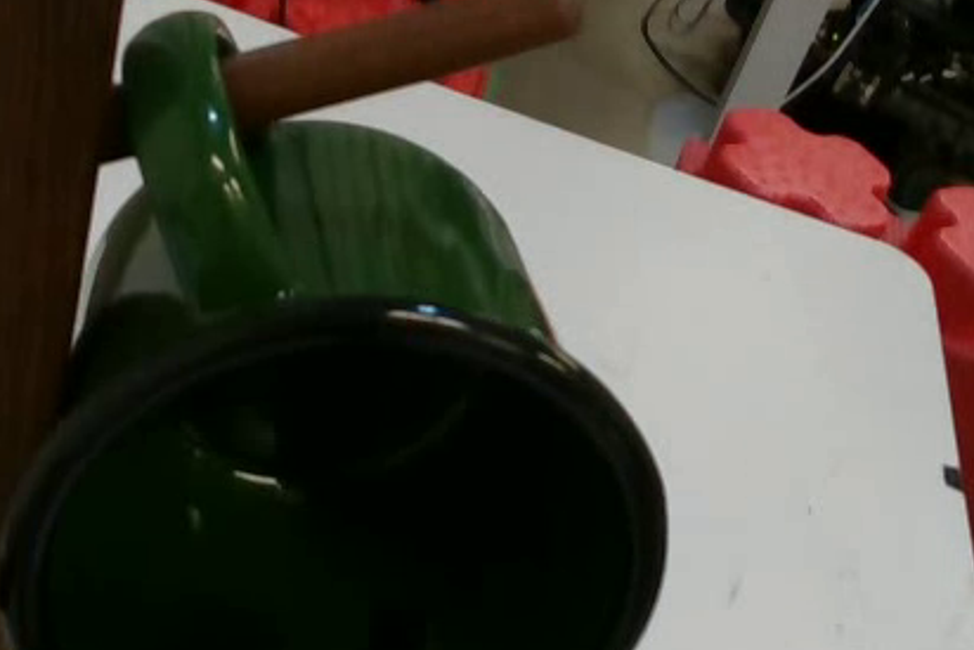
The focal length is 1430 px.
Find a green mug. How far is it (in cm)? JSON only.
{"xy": [332, 483], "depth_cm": 27.2}
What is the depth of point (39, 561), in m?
0.187
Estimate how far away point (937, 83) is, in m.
2.083
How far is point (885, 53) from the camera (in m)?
2.032
